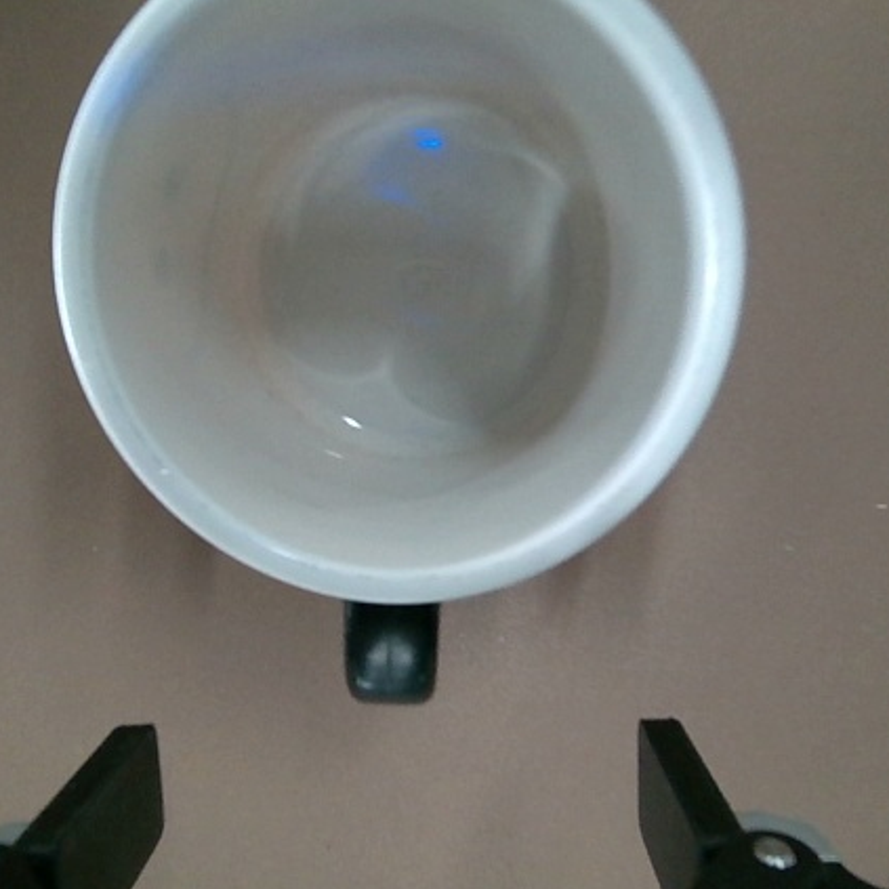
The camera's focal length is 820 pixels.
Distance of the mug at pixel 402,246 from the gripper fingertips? 0.111 metres
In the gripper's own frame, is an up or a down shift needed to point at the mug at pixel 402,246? up
